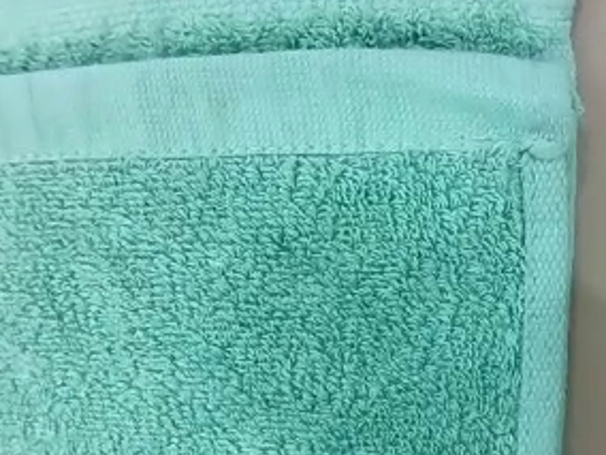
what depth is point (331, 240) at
6.1 in.
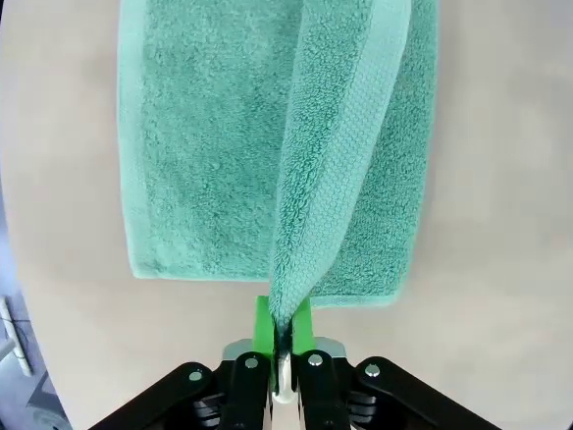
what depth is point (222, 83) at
7.9 in.
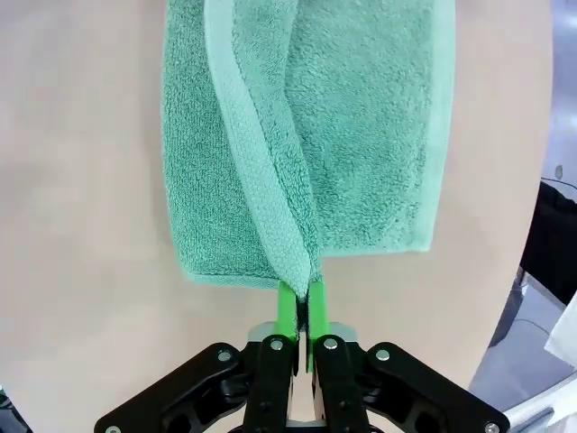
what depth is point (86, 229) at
8.1 in.
